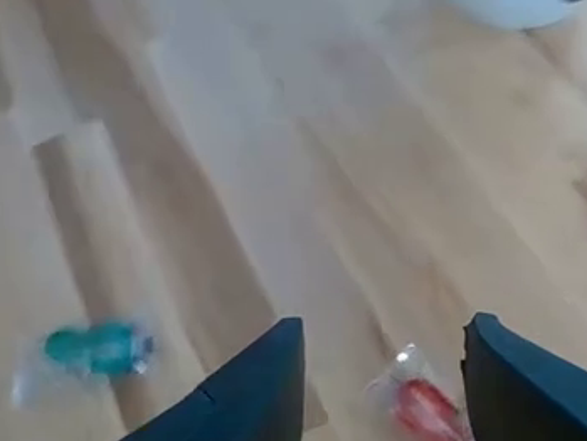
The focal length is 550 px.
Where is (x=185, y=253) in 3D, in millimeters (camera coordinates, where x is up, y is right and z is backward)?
(-18, -58, -302)

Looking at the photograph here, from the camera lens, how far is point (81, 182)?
0.332m

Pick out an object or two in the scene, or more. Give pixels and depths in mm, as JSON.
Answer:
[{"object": "red candy", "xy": [429, 419], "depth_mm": 244}]

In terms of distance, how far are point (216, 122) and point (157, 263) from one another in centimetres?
9.7

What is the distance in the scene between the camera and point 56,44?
0.390 meters

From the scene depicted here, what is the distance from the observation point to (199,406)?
2.67 inches

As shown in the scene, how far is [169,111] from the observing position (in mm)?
351

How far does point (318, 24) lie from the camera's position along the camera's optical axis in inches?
14.69

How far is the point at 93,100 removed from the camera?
0.362 metres

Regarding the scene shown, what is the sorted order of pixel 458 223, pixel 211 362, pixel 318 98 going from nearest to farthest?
pixel 211 362, pixel 458 223, pixel 318 98

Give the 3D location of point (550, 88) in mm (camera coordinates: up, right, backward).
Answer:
(81, 158, -326)

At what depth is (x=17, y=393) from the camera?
27.4 centimetres

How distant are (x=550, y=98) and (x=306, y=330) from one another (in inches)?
8.04

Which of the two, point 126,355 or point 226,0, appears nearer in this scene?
point 126,355

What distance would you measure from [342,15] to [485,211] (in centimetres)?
17.2

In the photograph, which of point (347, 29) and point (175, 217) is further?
point (347, 29)

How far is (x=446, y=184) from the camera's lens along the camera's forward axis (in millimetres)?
303

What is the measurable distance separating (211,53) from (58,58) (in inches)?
4.10
